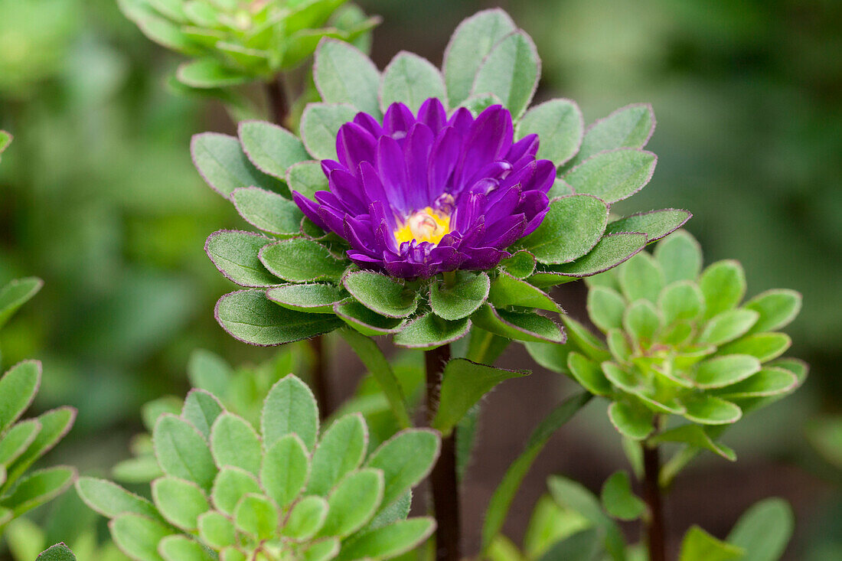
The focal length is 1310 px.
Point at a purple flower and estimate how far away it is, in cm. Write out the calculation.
Position in the image: (432, 190)
Edges: (295, 202), (553, 179)
Span in the image = sqrt((553 - 295)^2 + (202 - 179)^2) = 259 px
Actual span ≈ 4.9 cm
Depth = focal length * actual span / span in the image = 1310 * 4.9 / 259 = 24.8 cm
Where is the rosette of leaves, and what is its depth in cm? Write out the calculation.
Position in the image: (438, 302)
Edges: (209, 239), (654, 161)
Span in the image = sqrt((654 - 209)^2 + (239 - 161)^2) = 452 px
Actual span ≈ 8.6 cm
Depth = focal length * actual span / span in the image = 1310 * 8.6 / 452 = 24.9 cm
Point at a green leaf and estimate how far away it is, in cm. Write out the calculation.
Position in the image: (525, 463)
Edges: (483, 551), (582, 393)
Span in the image = sqrt((582 - 483)^2 + (551 - 393)^2) = 186 px
Actual span ≈ 4.0 cm
Depth = focal length * actual span / span in the image = 1310 * 4.0 / 186 = 28.2 cm
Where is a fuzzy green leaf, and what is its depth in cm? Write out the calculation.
Position in the image: (268, 320)
Edges: (216, 311), (338, 326)
Span in the image = sqrt((338 - 216)^2 + (326 - 311)^2) = 123 px
Actual span ≈ 2.3 cm
Depth = focal length * actual span / span in the image = 1310 * 2.3 / 123 = 24.5 cm
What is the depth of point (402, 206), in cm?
26.5
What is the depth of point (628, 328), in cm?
28.3
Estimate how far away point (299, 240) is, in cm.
24.5
